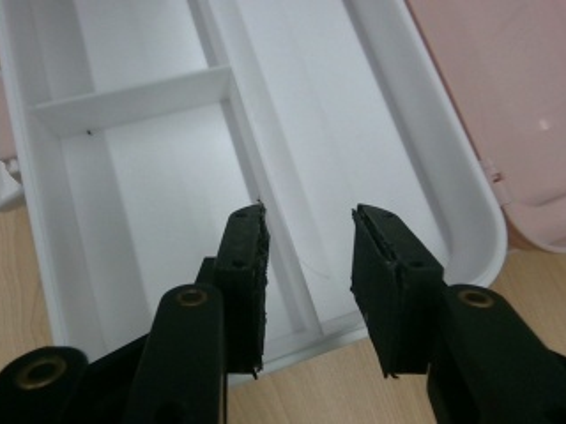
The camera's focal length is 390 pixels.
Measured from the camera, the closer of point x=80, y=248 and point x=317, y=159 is point x=80, y=248.
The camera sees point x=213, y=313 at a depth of 2.6 inches.
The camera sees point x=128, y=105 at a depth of 5.8 inches.
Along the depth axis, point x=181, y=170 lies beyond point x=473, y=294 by 3.3 inches.
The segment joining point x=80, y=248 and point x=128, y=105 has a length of 2.3 inches.
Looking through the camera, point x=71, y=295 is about 4.8 inches away.
